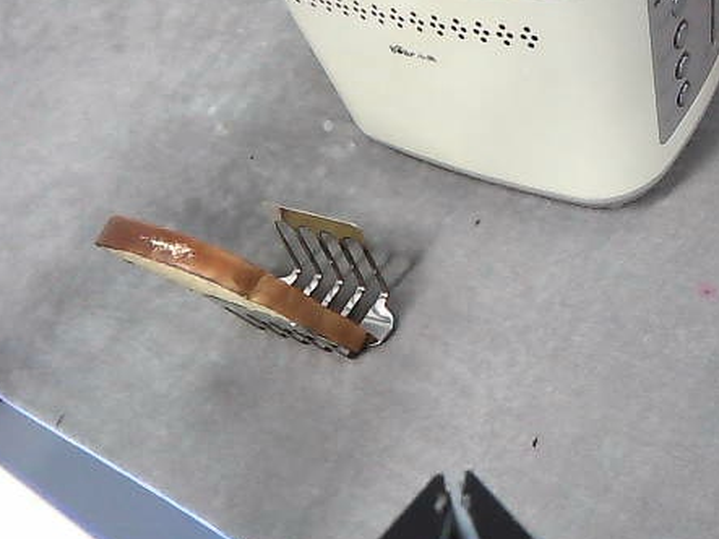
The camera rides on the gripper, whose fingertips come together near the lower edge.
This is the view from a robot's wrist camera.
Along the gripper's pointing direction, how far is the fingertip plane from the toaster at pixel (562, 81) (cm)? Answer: 28.9 cm.
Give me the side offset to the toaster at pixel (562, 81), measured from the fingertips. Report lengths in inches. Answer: Right by 2.1 in.
